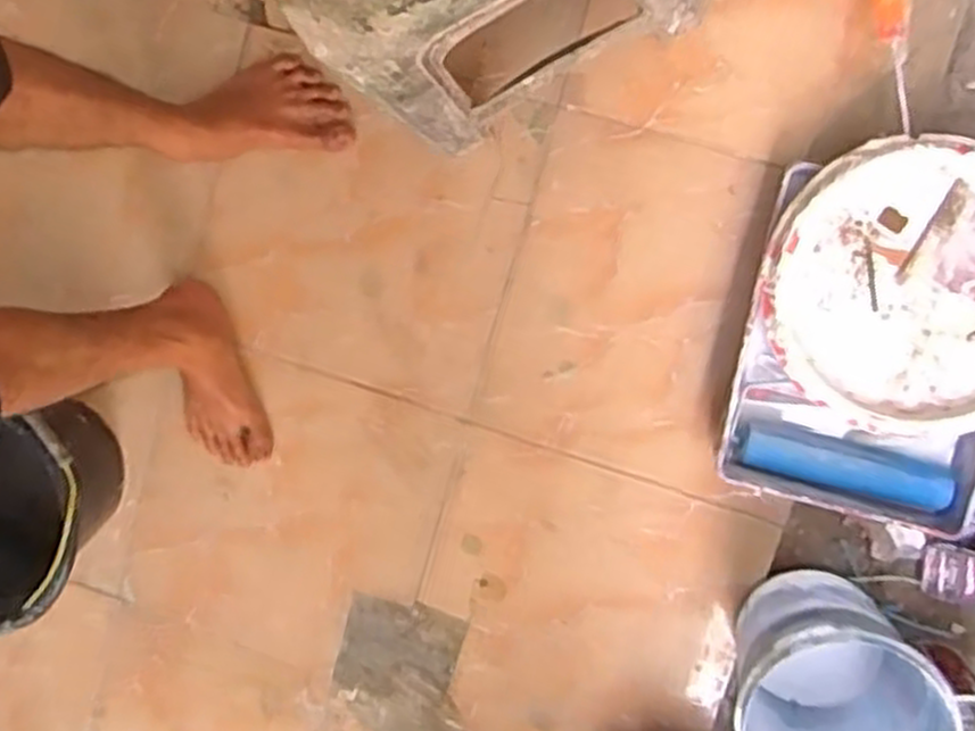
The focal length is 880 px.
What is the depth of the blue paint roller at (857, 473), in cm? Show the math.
Opposite edges: (733, 439), (956, 494)
Physical span ≈ 25.9 cm
Span in pixels = √((956 − 733)² + (494 − 439)²) = 230 px
Distance from the camera = focal length × physical span ÷ span in pixels = 880 × 25.9 ÷ 230 = 99.1 cm
